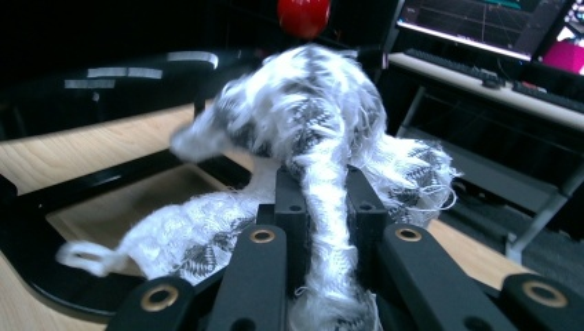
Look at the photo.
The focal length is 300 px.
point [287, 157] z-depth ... 9.5 cm
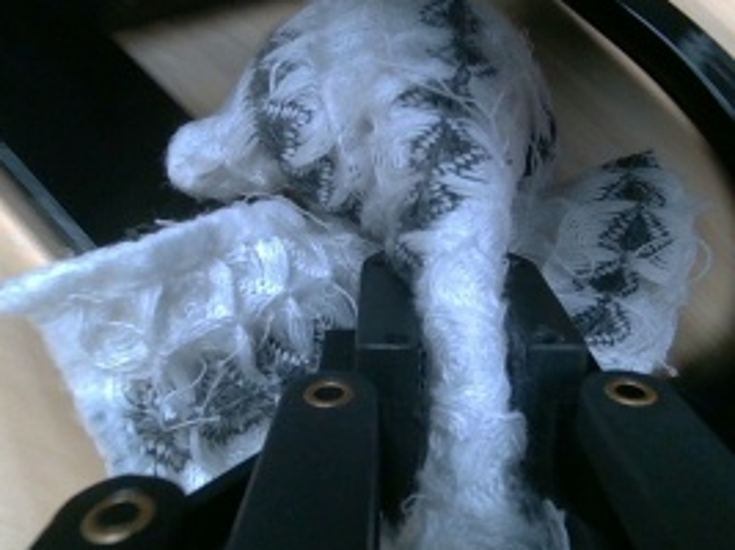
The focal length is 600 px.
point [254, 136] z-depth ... 11.2 cm
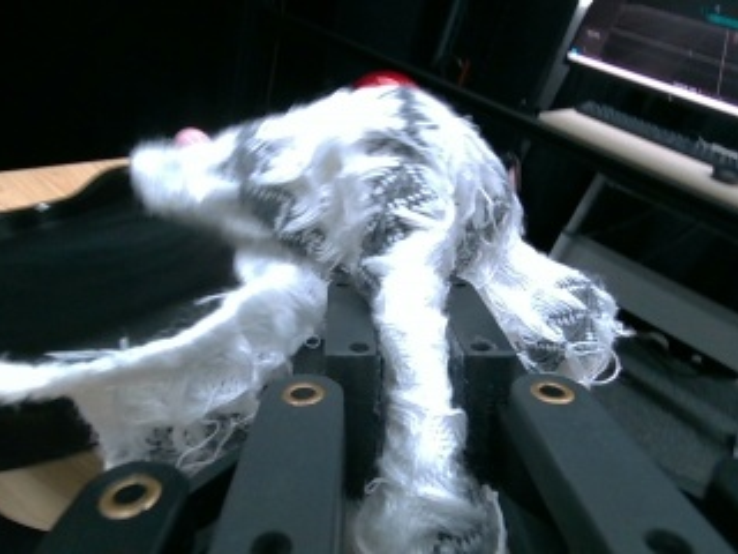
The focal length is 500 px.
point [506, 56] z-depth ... 175.5 cm
